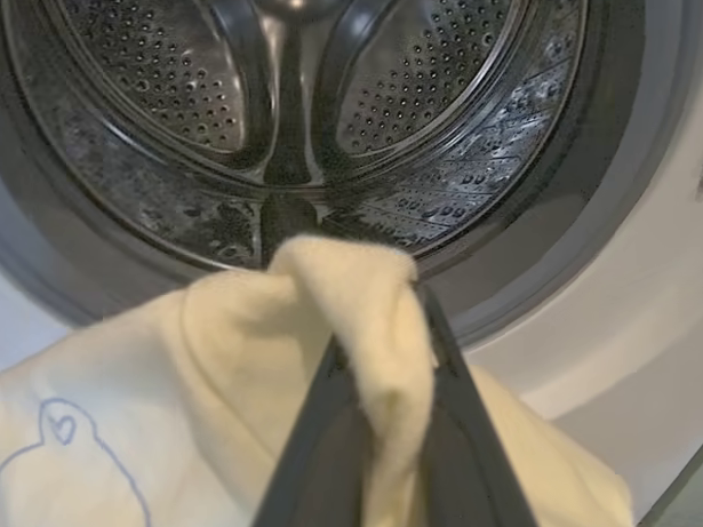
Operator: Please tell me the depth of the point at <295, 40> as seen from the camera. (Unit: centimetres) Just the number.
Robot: 53.4
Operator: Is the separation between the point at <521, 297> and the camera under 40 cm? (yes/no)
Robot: yes
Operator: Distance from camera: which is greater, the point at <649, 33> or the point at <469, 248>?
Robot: point at <469, 248>
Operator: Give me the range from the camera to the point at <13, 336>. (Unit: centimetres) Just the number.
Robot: 30.0
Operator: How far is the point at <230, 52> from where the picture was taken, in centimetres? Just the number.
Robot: 52.8
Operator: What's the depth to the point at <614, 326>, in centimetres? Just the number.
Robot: 32.9
